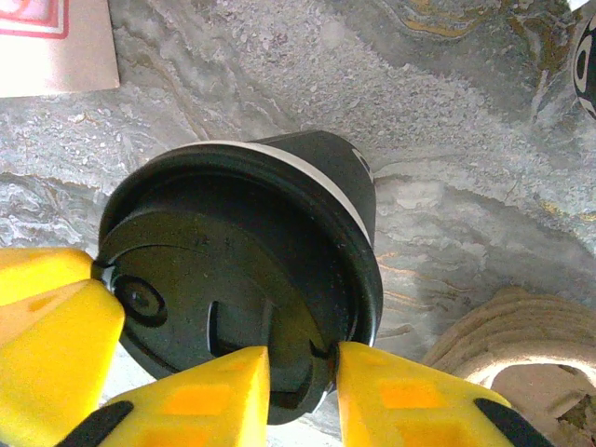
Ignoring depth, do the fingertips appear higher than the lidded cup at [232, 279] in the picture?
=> No.
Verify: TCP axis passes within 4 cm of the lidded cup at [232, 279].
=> Yes.
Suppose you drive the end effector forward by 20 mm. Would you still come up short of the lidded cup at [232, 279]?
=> No.
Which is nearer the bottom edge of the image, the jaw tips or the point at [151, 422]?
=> The point at [151, 422].
